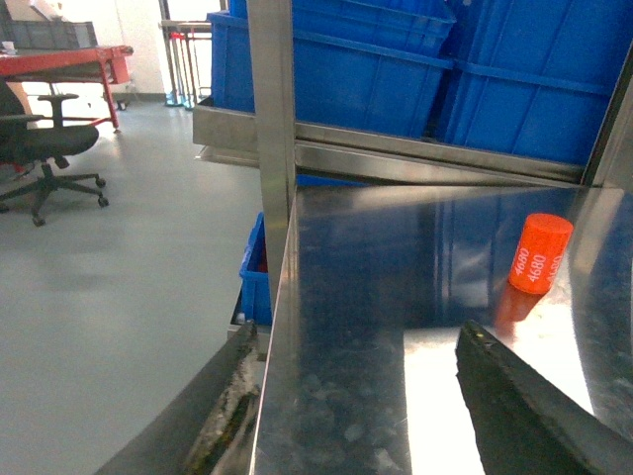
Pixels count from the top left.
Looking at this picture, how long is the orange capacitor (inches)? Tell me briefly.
Roughly 3.7 inches at its longest.
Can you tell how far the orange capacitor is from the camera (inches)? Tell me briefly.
I'd estimate 17.2 inches.
